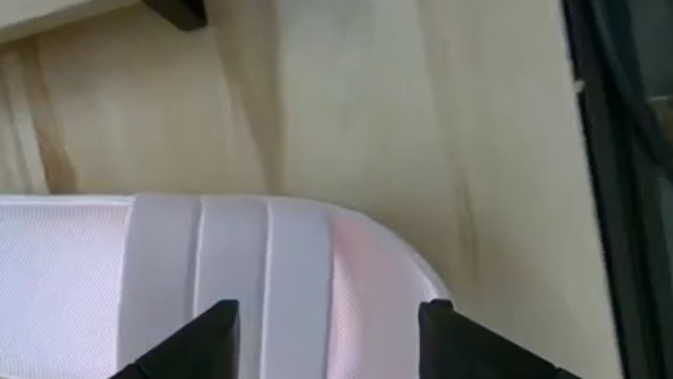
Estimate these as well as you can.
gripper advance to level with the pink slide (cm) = 10.3
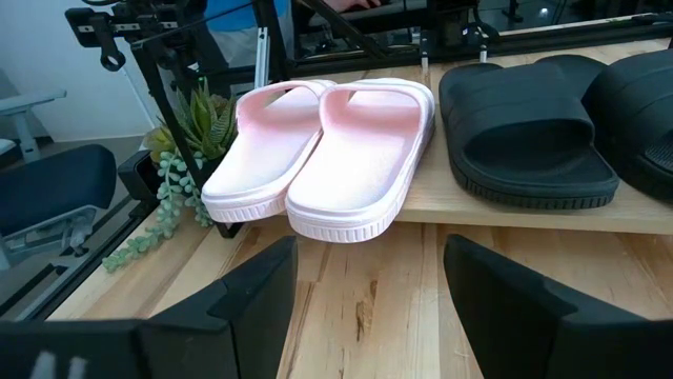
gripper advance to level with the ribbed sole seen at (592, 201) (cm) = 10.1
